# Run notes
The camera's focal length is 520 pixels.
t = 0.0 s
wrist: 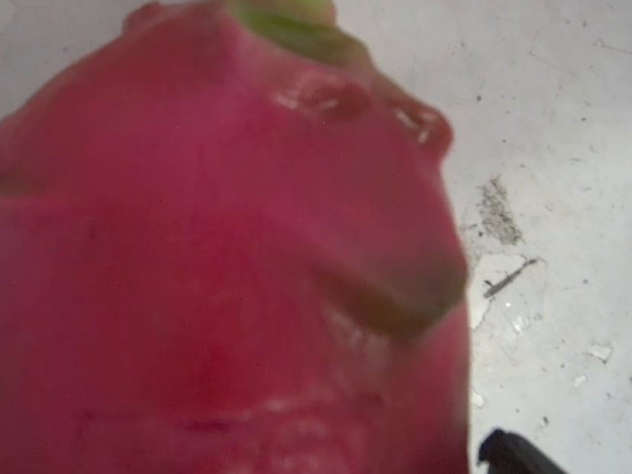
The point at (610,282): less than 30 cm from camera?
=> Yep
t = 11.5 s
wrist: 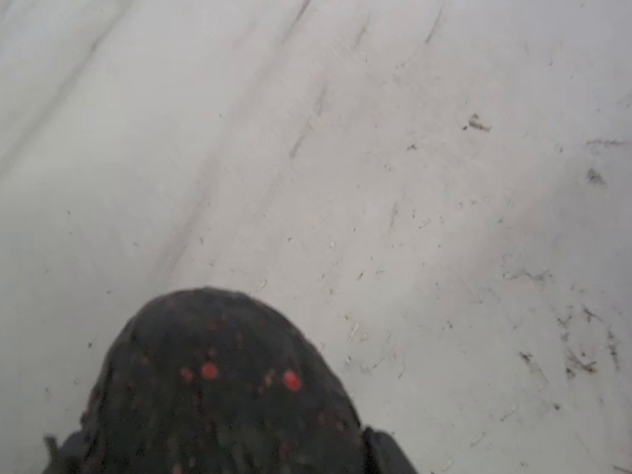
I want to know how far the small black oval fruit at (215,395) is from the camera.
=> 7.2 cm
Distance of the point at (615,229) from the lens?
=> 25.2 cm
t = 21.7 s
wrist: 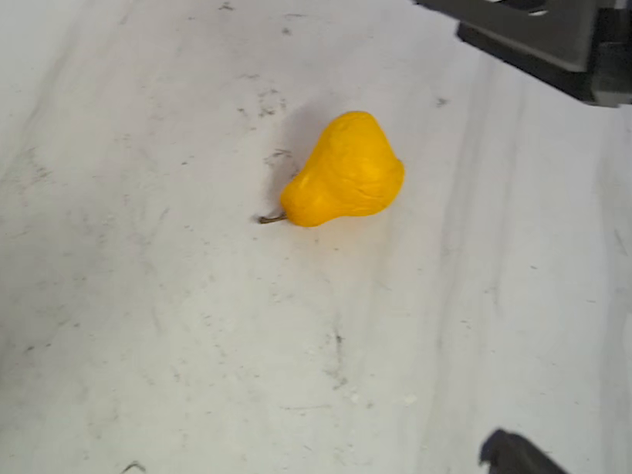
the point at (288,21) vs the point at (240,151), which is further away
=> The point at (288,21)
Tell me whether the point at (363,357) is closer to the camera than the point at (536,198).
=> Yep
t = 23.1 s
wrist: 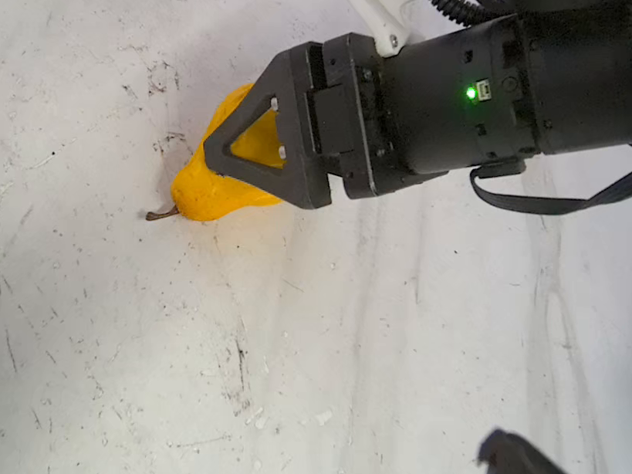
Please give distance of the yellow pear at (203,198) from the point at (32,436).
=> 13.8 cm
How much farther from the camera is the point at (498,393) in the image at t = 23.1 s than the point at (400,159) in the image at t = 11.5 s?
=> 9.7 cm
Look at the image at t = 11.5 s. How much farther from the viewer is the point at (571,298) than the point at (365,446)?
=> 15.2 cm
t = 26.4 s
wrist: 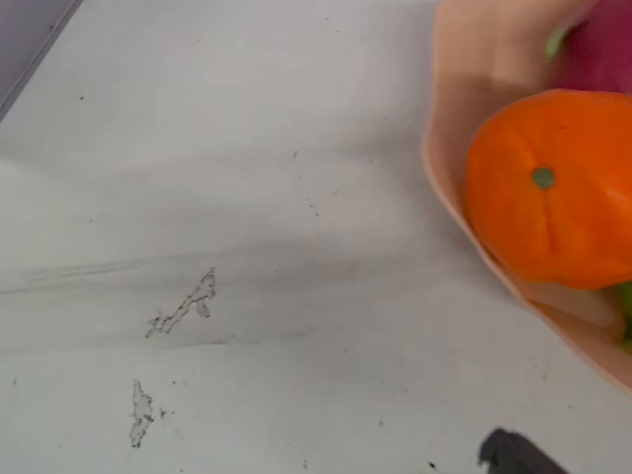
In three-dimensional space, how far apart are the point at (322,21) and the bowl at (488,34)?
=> 12.0 cm
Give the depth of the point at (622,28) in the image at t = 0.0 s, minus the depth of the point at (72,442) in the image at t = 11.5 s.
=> 7.3 cm
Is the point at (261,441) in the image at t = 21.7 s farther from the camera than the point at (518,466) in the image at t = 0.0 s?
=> Yep
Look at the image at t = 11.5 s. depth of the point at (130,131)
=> 23.3 cm
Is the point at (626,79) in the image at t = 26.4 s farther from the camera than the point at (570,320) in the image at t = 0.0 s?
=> Yep
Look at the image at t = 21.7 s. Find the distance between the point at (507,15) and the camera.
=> 21.4 cm
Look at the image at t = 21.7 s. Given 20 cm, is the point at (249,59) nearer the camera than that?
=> Nope
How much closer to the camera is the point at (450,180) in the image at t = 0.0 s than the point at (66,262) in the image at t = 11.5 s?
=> 5.8 cm
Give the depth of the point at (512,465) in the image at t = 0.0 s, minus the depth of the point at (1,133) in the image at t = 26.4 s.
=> -23.1 cm
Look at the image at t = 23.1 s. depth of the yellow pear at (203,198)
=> 29.0 cm
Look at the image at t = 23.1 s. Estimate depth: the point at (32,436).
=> 23.5 cm
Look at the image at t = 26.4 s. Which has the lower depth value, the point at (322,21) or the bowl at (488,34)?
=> The bowl at (488,34)
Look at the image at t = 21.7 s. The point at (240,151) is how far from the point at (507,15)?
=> 21.8 cm
